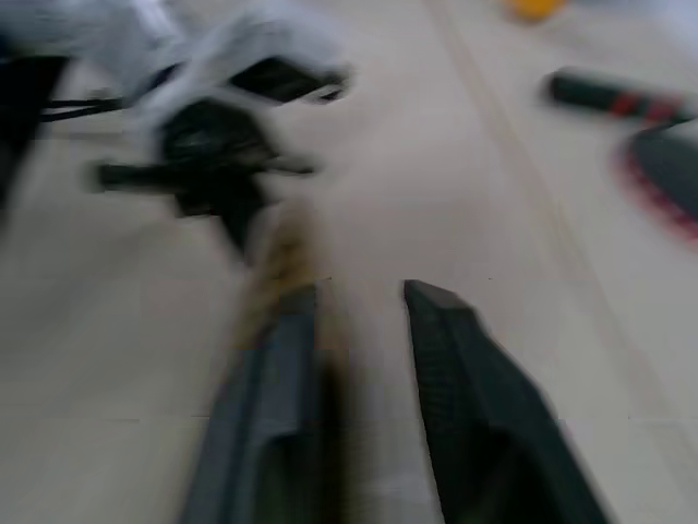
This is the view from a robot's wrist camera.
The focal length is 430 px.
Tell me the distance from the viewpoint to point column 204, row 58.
0.189 m, roughly.
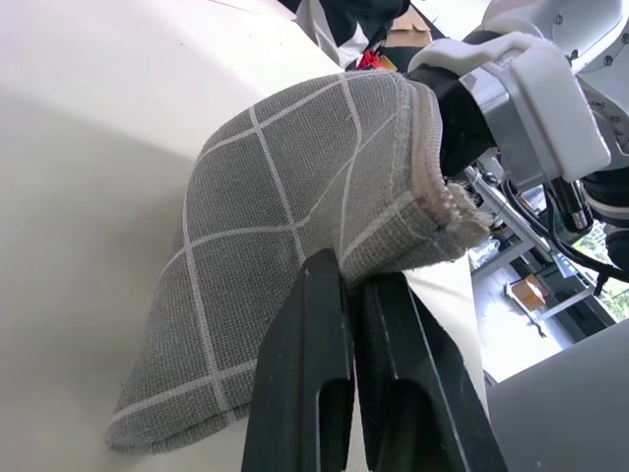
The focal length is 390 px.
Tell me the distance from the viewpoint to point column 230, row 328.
0.097 m, roughly.
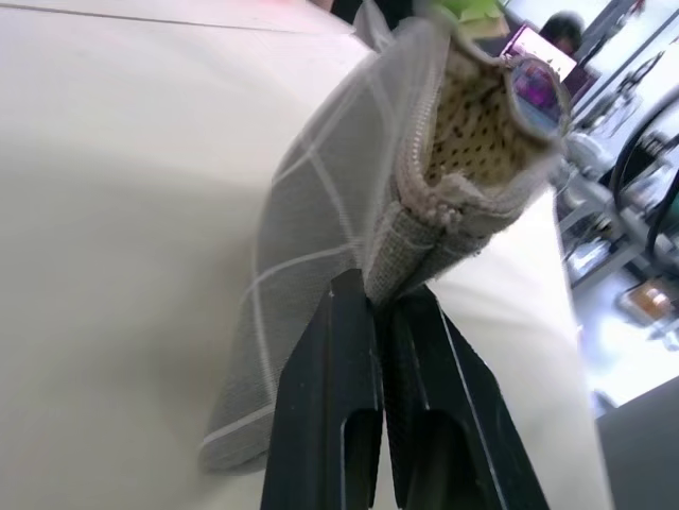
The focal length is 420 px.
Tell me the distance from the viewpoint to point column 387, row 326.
0.073 m, roughly.
